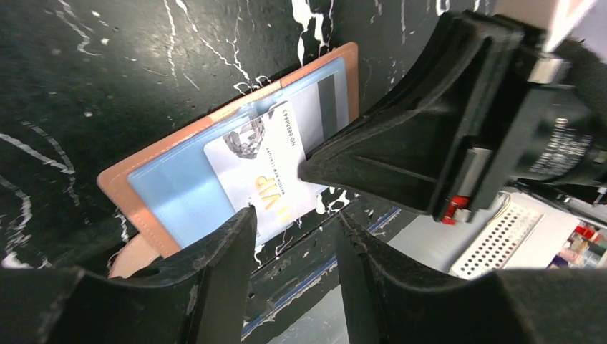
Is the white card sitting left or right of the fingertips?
left
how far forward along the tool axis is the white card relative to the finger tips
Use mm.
about 39mm
